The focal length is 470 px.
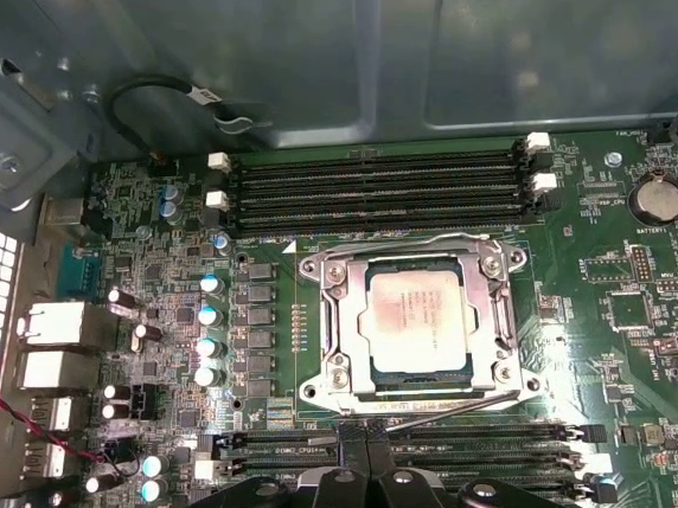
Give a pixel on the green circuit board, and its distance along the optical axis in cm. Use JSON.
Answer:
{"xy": [622, 328], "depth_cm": 20.1}

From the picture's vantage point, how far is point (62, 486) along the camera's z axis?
0.615 ft

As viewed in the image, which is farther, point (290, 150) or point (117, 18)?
point (290, 150)

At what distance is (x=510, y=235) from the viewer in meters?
0.22

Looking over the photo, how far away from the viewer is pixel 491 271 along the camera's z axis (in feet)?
0.68

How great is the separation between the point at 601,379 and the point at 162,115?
22.0cm

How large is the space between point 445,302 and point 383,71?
99 millimetres

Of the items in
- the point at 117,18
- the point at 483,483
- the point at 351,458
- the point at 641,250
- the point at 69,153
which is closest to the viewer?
the point at 483,483

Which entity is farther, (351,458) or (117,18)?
(117,18)

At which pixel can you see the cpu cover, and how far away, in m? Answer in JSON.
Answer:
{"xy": [421, 255], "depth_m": 0.210}

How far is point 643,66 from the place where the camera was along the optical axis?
0.623 feet

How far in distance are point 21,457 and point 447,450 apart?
171mm

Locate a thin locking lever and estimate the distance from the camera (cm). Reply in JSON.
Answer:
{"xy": [456, 409], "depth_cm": 19.4}

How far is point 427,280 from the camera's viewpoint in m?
0.20

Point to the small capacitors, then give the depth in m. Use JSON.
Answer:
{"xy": [208, 314], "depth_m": 0.207}

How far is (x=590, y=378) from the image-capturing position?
19.5cm

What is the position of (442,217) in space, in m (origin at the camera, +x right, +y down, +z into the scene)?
(0.048, -0.017, 0.218)

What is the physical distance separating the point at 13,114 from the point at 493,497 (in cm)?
18.7

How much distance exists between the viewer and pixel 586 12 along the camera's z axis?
0.16 metres

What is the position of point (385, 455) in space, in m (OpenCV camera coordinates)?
(0.013, 0.055, 0.128)

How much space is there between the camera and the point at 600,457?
0.17 m
